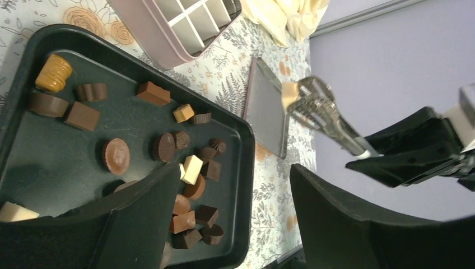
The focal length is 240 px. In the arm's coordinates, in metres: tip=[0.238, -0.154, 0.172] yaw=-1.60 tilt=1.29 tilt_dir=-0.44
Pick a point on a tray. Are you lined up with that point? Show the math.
Tray: at (56, 176)
Where the gripper would land if lowered straight down: (103, 174)
Error right in the image ≈ -0.041 m
Error up in the image ≈ -0.003 m
Image right, in the arm's axes = (cos(yaw), sin(yaw)) = (cos(-1.60), sin(-1.60)) = (-0.029, -1.000)
Image up, in the arm's axes = (-sin(yaw), cos(yaw)) = (1.000, -0.029)
Move = error right * image right + error up * image up = -0.041 * (-0.029, -1.000) + (-0.003) * (1.000, -0.029) = (-0.002, 0.041) m
Target = tip + move = (0.238, -0.154) + (-0.002, 0.041) = (0.236, -0.113) m
Length of the move = sqrt((-0.002)^2 + 0.041^2) = 0.041 m
Lined up (within 0.02 m)? 0.041 >= 0.02, so no
